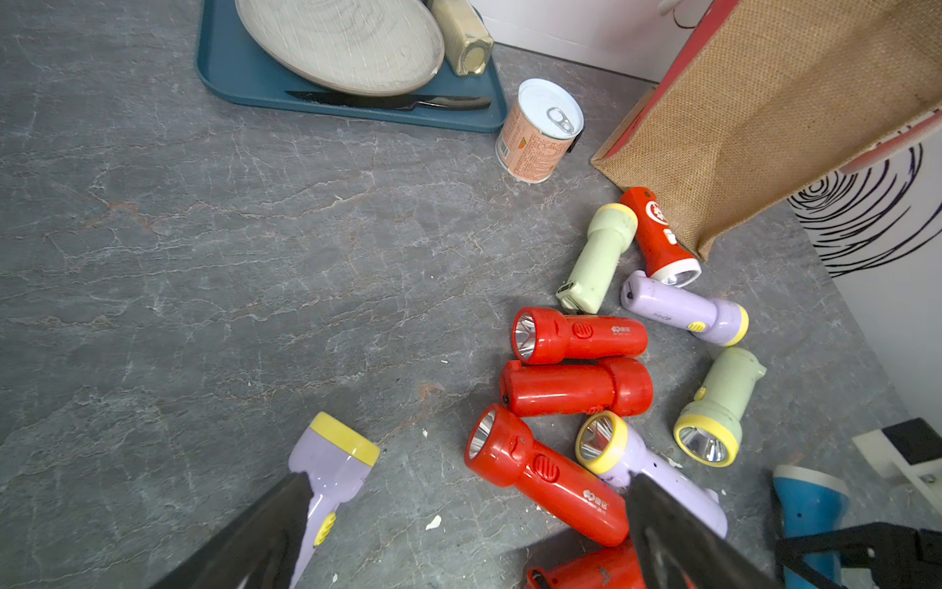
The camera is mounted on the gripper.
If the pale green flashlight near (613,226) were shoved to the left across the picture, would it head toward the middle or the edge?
the middle
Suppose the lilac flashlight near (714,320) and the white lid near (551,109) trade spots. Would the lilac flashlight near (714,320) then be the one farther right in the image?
no
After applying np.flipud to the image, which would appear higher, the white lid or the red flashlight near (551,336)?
the red flashlight
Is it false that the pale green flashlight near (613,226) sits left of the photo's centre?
yes
